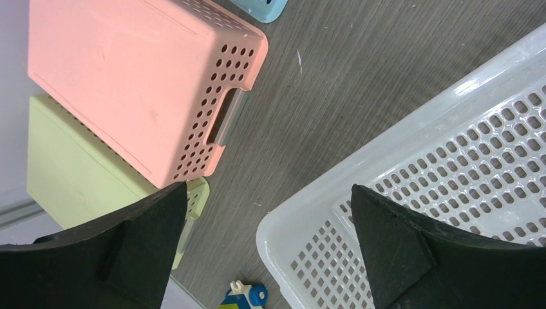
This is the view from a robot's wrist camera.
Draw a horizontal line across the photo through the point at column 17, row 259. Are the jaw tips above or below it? Above
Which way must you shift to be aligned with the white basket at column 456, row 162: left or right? Right
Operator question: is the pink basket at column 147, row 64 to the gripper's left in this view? Yep
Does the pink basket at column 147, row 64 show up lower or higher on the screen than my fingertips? Higher
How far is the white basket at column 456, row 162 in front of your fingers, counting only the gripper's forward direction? Approx. 8 centimetres
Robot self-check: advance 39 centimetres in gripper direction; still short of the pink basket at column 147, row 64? Nope
